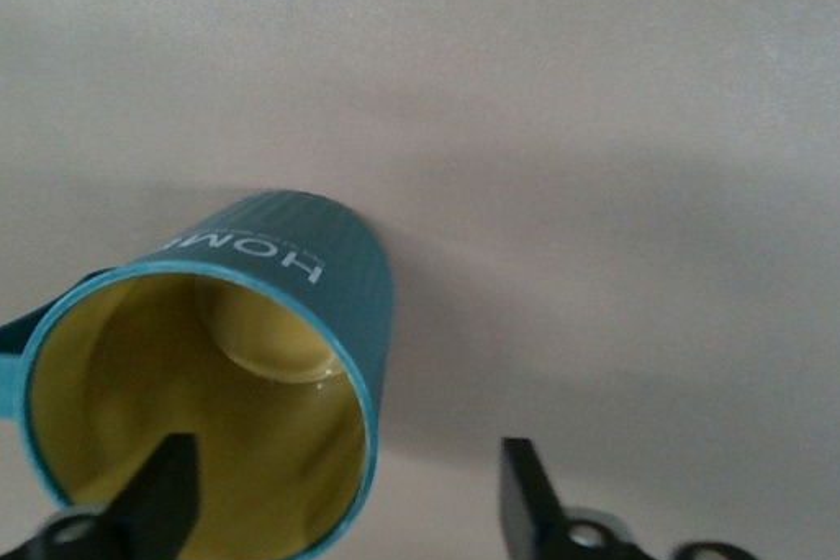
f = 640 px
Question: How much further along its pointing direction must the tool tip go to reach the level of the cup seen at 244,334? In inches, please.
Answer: 2.9 inches or so.

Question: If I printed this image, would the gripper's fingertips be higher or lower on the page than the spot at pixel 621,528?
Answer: In the image, the gripper's fingertips appear higher than the spot at pixel 621,528.

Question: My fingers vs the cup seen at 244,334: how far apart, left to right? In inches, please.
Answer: About 1.8 inches to the left, I think.

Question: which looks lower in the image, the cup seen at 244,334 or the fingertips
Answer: The fingertips are lower in the image.

